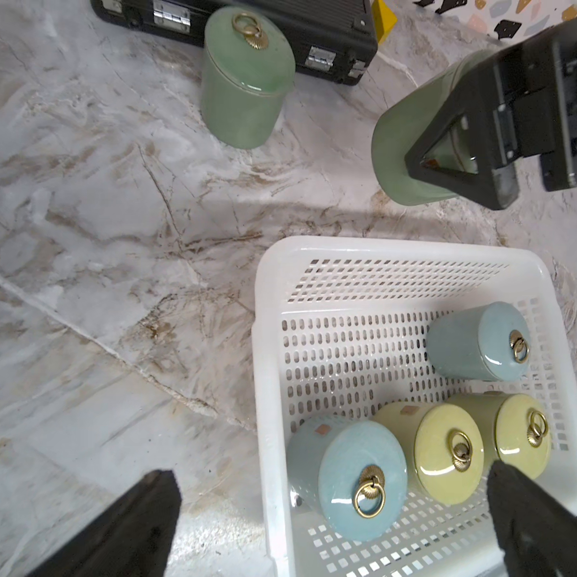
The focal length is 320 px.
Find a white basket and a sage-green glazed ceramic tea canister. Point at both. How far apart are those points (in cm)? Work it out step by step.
White basket: at (350, 297), depth ~ 34.5 cm
Sage-green glazed ceramic tea canister: at (247, 73), depth ~ 27.3 cm
Gap in the image plane ~ 19.8 cm
Depth gap = 34.5 - 27.3 = 7.2 cm
Straight-line distance = sqrt(gap in the image plane**2 + depth gap**2) = sqrt(19.8**2 + 7.2**2) = 21.1 cm
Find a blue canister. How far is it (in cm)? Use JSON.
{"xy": [346, 461], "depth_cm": 24.1}
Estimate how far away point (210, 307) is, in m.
0.310
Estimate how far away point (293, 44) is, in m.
0.364
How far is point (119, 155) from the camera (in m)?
0.300
